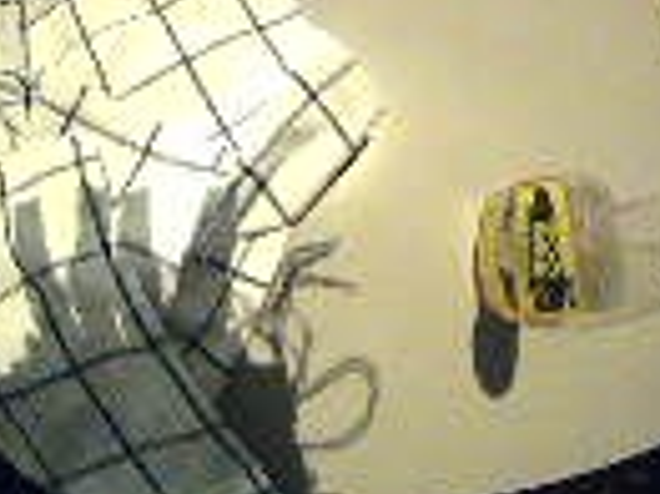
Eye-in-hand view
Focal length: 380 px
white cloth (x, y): (128,204)
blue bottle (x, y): not in this picture
